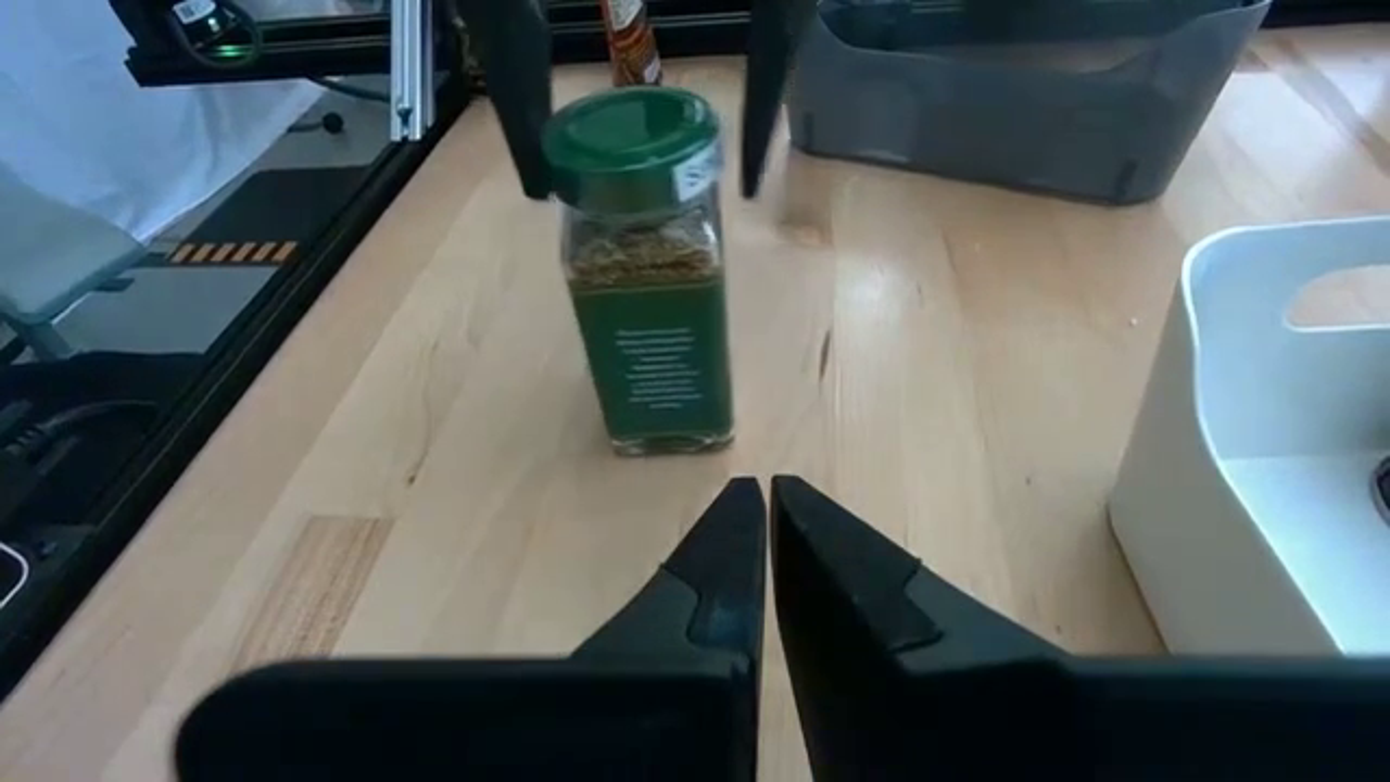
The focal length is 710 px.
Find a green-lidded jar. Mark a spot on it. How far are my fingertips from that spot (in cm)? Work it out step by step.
Where the fingertips would meet: pixel (759, 505), depth ~ 10.9 cm
Green-lidded jar: pixel (635, 153), depth ~ 16.4 cm
Forward = object depth - fingertip depth = 16.4 - 10.9 = 5.5 cm
Right of the fingertips ~ -2.4 cm
Down from the fingertips ~ -7.3 cm
Total distance = sqrt(forward**2 + right**2 + down**2) = sqrt(5.5**2 + (-2.4)**2 + (-7.3)**2) = 9.4 cm
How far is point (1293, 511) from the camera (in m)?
0.196
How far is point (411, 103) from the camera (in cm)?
43.1
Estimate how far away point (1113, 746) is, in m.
0.036
